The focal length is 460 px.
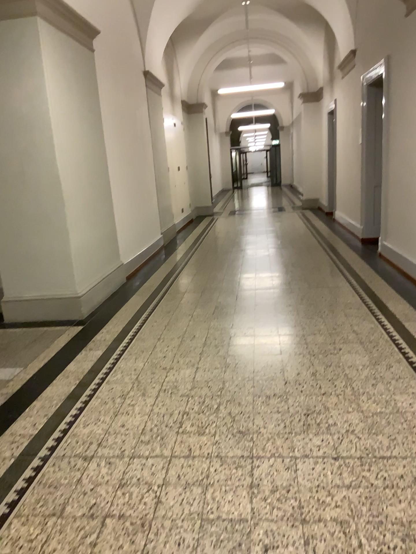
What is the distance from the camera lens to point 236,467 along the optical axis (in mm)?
2154

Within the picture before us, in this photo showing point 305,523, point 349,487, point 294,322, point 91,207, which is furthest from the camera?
point 91,207

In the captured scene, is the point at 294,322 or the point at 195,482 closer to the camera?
the point at 195,482

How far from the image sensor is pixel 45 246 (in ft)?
14.7

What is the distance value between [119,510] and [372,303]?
311 cm

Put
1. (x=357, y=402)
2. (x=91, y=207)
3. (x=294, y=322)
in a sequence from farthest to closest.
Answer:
(x=91, y=207), (x=294, y=322), (x=357, y=402)

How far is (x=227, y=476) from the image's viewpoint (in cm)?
210

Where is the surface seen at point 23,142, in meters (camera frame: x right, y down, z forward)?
(-1.69, -1.19, 4.26)

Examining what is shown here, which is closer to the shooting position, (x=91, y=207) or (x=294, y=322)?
(x=294, y=322)

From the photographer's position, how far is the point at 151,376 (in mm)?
3174

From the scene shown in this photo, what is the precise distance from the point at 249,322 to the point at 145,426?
1.76m

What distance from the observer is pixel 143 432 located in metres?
2.50

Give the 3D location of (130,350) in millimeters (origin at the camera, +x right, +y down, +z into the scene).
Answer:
(-612, 634, 3662)

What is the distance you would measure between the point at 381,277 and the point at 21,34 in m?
4.19

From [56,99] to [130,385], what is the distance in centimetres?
290

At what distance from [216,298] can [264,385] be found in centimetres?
199

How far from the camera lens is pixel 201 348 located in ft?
11.8

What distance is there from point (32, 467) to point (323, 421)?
150 cm

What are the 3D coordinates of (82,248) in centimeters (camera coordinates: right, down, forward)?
(-129, -23, 476)

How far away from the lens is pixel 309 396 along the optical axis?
2.78m

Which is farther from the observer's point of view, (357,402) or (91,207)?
(91,207)

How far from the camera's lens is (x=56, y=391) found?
10.0 feet

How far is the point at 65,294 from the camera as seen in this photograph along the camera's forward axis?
15.1 ft
